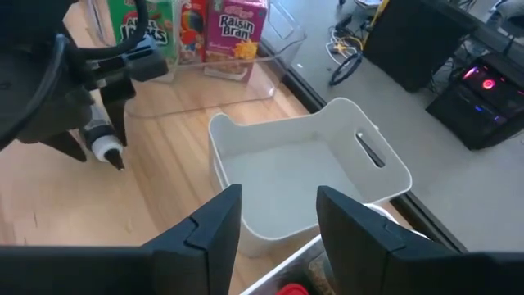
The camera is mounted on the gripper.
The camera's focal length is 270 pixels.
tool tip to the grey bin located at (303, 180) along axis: 21 cm
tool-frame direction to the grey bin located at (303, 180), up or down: Down
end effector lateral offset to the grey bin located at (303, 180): Right 5 cm
